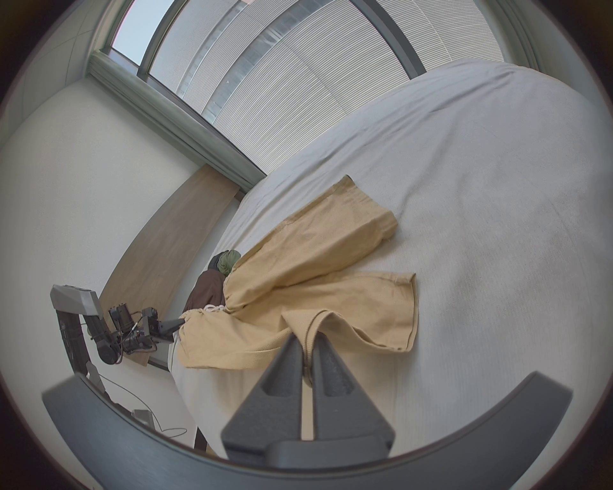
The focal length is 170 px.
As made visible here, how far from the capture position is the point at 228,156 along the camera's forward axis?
1165mm

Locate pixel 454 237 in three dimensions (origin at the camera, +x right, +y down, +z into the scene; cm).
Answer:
(17.1, -0.8, 14.8)

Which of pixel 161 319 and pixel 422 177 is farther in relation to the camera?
pixel 161 319

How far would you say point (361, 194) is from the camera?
1.009 ft

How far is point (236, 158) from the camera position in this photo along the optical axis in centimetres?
119.5

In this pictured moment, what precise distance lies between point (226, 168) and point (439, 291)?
154.2cm

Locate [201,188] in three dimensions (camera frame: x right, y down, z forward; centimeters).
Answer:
(-82.8, -45.8, 115.6)

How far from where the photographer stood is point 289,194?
0.606 metres

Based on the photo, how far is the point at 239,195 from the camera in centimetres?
142.2

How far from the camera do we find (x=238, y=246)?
699mm

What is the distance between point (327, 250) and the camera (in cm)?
23.4

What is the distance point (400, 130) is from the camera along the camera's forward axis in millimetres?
348

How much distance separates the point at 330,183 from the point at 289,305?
1.091 ft

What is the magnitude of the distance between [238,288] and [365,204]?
34.0 centimetres

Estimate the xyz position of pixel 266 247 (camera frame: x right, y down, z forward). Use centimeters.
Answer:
(-9.9, 0.6, 42.0)

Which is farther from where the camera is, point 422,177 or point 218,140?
point 218,140

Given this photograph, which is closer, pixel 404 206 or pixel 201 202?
pixel 404 206

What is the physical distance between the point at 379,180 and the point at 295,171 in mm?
547

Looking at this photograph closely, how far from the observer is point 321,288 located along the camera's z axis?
23.8cm

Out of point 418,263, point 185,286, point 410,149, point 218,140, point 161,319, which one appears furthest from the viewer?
point 218,140

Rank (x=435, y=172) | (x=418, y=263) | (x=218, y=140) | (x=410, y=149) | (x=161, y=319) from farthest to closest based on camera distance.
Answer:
1. (x=218, y=140)
2. (x=161, y=319)
3. (x=410, y=149)
4. (x=435, y=172)
5. (x=418, y=263)

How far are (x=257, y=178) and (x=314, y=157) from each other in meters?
0.813

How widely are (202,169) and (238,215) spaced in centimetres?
60.4
